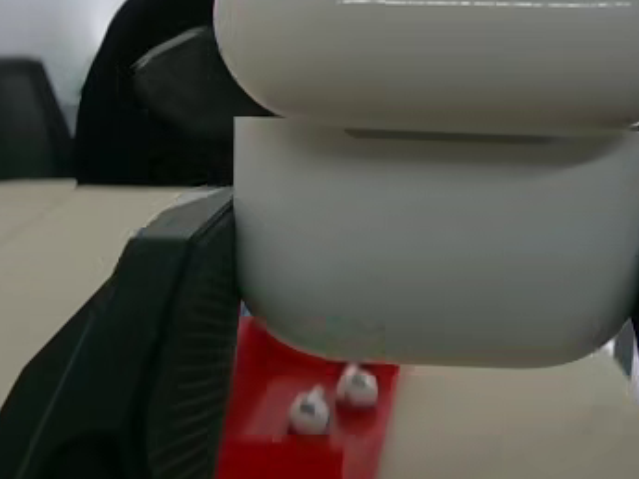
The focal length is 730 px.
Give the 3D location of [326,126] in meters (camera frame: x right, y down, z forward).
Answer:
(0.001, -0.013, 0.084)

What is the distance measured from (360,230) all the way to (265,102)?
18 millimetres

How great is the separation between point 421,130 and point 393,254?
15 millimetres

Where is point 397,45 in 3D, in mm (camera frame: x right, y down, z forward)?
(8, -20, 72)

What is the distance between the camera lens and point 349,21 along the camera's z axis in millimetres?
72

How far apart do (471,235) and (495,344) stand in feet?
0.044

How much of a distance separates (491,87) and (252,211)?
0.109ft

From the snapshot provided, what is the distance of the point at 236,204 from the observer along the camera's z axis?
0.093 metres

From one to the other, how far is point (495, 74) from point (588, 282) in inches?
1.05

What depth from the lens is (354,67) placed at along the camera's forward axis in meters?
0.074

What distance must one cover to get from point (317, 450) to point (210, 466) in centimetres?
17.6

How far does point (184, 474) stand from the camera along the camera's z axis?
7.3 cm

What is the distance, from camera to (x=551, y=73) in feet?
0.234

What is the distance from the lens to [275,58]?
0.076m

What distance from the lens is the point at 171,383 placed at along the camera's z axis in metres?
0.069

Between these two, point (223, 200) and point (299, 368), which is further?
point (299, 368)

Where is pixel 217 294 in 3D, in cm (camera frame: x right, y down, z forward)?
(-1.2, 0.6, 8.6)

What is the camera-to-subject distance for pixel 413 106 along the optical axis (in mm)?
76

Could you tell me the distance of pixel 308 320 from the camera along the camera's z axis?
0.292ft
